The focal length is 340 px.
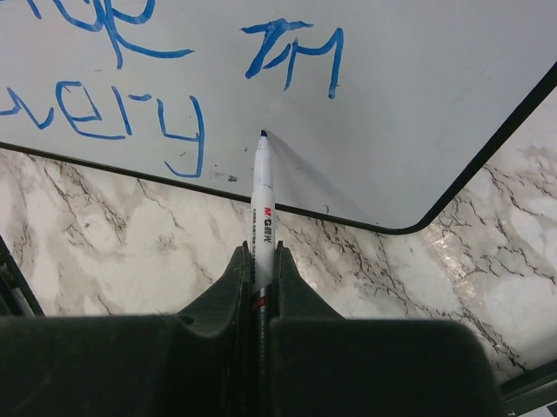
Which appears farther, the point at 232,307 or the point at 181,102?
the point at 181,102

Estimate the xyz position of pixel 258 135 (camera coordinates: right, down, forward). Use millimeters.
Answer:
(-11, -36, 164)

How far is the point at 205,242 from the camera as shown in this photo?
0.811ft

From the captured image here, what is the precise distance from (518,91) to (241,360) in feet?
0.439

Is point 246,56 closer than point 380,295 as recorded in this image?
Yes

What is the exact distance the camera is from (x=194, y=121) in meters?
0.164

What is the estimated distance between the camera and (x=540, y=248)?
19.6cm

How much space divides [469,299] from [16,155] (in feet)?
1.169

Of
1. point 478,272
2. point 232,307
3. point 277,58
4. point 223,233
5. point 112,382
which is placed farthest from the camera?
point 223,233

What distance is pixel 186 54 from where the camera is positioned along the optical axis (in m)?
0.136

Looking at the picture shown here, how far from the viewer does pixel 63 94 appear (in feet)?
0.535

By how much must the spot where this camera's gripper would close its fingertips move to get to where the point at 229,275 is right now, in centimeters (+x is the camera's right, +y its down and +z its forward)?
(-1.0, 0.1, -4.3)

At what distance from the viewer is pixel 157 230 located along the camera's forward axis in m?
0.256

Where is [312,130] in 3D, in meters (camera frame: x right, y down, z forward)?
(0.014, -0.036, 0.157)

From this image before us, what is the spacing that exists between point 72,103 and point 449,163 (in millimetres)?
183

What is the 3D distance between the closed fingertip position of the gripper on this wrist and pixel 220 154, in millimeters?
63

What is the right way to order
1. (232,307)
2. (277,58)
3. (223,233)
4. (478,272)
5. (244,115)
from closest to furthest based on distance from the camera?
(232,307) → (277,58) → (244,115) → (478,272) → (223,233)

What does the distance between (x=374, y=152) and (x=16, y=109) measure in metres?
0.184

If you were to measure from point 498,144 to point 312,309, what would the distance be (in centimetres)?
11.9

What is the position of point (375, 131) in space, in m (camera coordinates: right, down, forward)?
(0.042, -0.035, 0.151)

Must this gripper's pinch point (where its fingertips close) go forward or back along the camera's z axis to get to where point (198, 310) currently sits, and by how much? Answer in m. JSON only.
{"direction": "back", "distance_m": 0.070}

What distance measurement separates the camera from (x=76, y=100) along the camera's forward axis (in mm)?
165

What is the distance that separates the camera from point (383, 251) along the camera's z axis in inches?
8.58

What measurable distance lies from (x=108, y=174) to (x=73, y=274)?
92 mm

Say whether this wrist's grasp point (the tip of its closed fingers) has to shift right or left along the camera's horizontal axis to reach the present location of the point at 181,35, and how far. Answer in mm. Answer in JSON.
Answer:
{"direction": "left", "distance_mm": 32}

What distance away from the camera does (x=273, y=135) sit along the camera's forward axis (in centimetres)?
16.2
